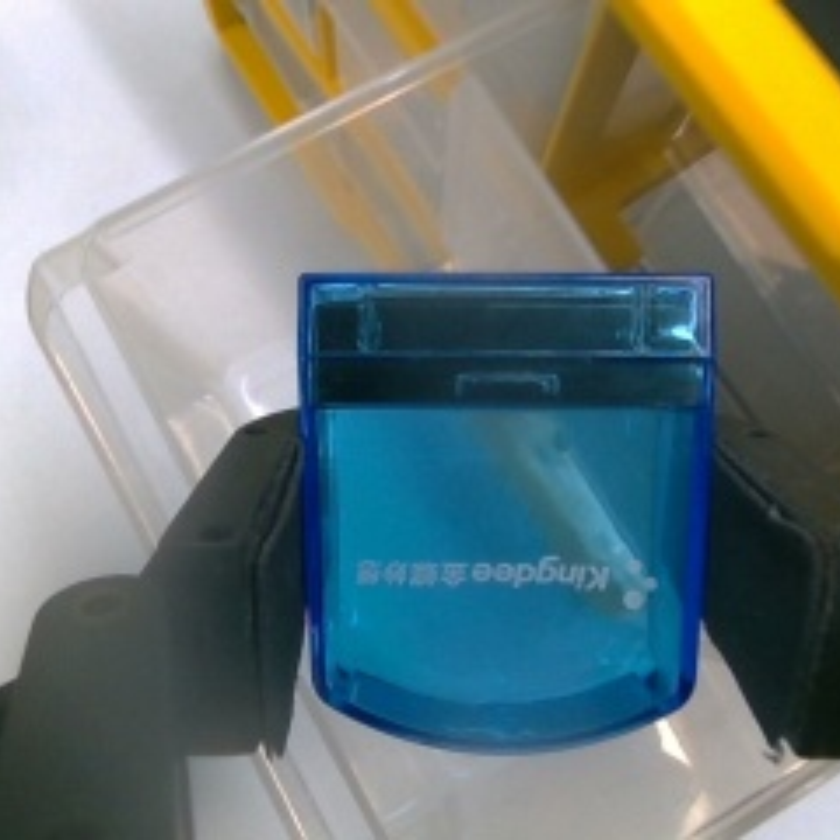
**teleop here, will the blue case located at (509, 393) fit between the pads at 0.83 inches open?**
No

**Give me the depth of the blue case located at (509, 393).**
Close to 3.2 inches.

